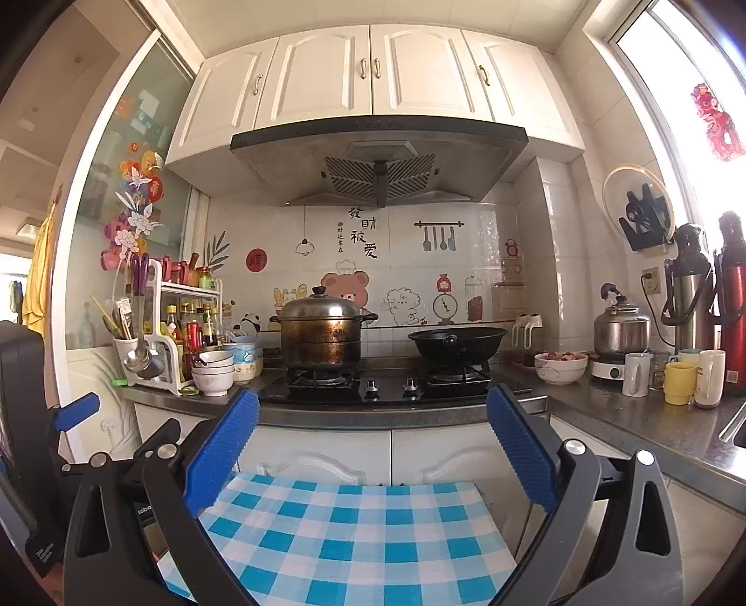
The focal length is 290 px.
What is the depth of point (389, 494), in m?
0.567
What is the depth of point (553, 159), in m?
0.872
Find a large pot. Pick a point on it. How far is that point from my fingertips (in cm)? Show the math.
Where the fingertips would meet: pixel (377, 387), depth ≈ 12.9 cm
Large pot: pixel (320, 327), depth ≈ 78.4 cm
Forward = object depth - fingertip depth = 78.4 - 12.9 = 65.5 cm
Right of the fingertips ≈ -15.3 cm
Down from the fingertips ≈ 1.4 cm
Total distance = √(forward² + right² + down²) = √(65.5² + (-15.3)² + 1.4²) = 67.3 cm
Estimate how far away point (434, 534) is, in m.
0.409
